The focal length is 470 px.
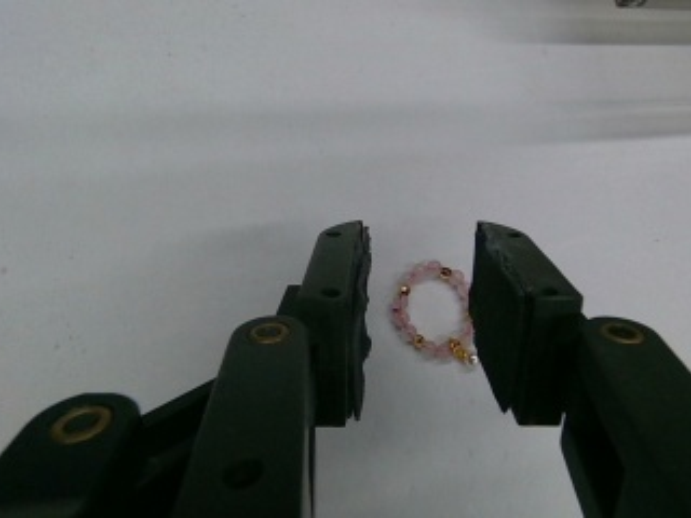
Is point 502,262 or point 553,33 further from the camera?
point 553,33

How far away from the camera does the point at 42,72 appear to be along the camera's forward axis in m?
0.14

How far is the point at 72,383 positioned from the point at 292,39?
0.12 meters

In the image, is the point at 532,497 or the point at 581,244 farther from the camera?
the point at 581,244

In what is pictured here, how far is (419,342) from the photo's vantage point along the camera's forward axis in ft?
0.44

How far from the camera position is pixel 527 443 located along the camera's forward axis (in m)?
0.13

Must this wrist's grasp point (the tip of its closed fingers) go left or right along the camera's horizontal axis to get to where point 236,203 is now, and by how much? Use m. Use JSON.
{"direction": "left", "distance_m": 0.051}

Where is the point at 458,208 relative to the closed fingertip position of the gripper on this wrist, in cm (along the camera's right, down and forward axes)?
(1.6, -1.8, 3.7)

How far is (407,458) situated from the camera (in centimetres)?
12.6

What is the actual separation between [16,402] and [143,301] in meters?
0.04

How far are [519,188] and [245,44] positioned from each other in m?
0.10

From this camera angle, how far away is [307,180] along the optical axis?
14.3 centimetres

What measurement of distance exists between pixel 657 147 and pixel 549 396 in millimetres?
135

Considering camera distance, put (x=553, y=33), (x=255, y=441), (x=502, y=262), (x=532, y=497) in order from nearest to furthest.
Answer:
(x=255, y=441)
(x=502, y=262)
(x=532, y=497)
(x=553, y=33)

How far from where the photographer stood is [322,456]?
123mm

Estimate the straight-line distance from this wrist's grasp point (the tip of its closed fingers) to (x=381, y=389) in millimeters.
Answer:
41

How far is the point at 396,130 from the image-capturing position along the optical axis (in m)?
0.15

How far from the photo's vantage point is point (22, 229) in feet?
0.42

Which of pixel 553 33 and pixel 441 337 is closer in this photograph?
pixel 441 337

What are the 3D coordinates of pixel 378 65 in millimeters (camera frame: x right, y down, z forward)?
(11, -65, 156)

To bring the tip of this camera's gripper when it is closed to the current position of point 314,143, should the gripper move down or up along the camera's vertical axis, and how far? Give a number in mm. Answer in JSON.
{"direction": "up", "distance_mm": 38}

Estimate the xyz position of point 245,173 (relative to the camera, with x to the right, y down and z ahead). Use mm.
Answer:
(-29, -25, 140)

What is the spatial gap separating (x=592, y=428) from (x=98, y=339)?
0.12 meters

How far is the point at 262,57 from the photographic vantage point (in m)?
0.15

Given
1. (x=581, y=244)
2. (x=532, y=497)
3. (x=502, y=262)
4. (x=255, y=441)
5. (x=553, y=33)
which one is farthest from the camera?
(x=553, y=33)

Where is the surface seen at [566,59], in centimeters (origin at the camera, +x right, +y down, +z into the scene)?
(8.3, -7.5, 16.9)

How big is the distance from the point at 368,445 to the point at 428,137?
96 millimetres
